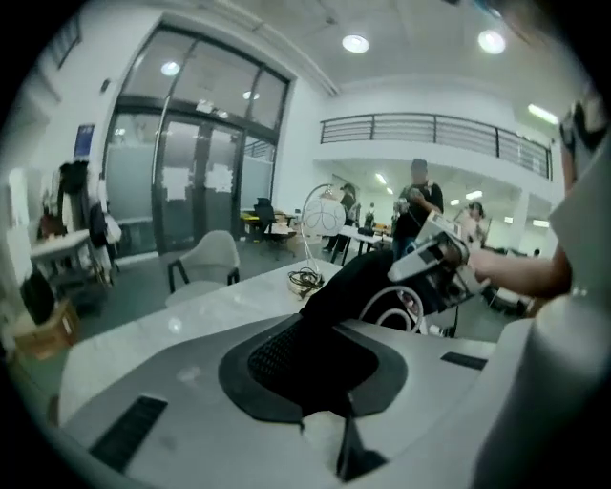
I need the actual distance from pixel [259, 230] to pixel [293, 199], not the on-screen one. About 4.4 ft
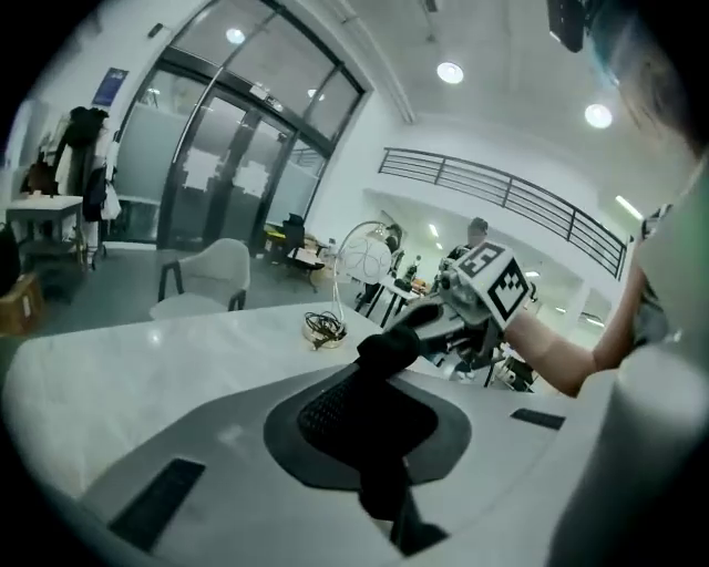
I need the actual distance from pixel [386, 177] to pixel [261, 254], not the on-screen one. About 11.0 ft
